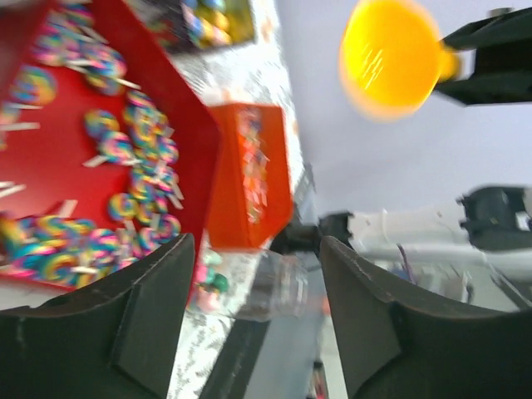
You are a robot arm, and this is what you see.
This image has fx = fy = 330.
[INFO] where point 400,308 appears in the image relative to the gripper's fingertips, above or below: below
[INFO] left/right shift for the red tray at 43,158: left: 144 millimetres
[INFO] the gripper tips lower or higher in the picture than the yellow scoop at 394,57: lower
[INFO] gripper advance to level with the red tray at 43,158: 78 millimetres
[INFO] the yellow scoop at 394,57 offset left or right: right: 92 millimetres
